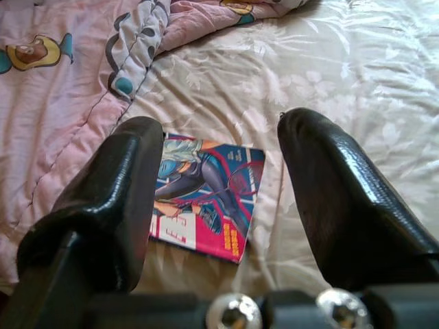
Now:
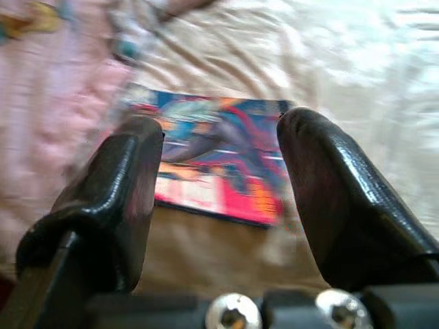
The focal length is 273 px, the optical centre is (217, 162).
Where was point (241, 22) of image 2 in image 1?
[228, 63]
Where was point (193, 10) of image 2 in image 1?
[186, 47]
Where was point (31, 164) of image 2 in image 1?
[29, 192]
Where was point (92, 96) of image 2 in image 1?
[87, 129]
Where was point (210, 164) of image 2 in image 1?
[188, 202]
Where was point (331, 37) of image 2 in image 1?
[307, 86]
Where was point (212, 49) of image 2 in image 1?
[200, 88]
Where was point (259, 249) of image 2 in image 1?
[225, 281]
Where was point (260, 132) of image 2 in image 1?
[235, 175]
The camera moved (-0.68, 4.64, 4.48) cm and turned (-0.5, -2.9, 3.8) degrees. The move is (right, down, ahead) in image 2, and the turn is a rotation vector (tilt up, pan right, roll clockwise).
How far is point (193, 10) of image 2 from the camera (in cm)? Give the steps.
In image 1: (186, 47)
Lens distortion: small
With the camera's turn undone = (186, 47) rotated by (0.5, 2.9, -3.8) degrees = (192, 47)
Parallax in y = 47 - 10 = 37 px
Pixels from centre = 47 - 162 = -115 px
Depth = (focal length · move down - pixels from centre · move ahead) / parallax = (273 · 4.64 - (-115) · 4.48) / 37 = (1266.72 - (-515.2)) / 37 = 1781.92 / 37 = 48.2 cm
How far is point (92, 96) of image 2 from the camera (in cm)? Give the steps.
In image 1: (87, 129)
Lens distortion: small
With the camera's turn undone = (87, 129) rotated by (0.5, 2.9, -3.8) degrees = (102, 135)
Parallax in y = 135 - 96 = 39 px
Pixels from centre = 135 - 162 = -27 px
Depth = (focal length · move down - pixels from centre · move ahead) / parallax = (273 · 4.64 - (-27) · 4.48) / 39 = (1266.72 - (-120.96)) / 39 = 1387.68 / 39 = 35.6 cm
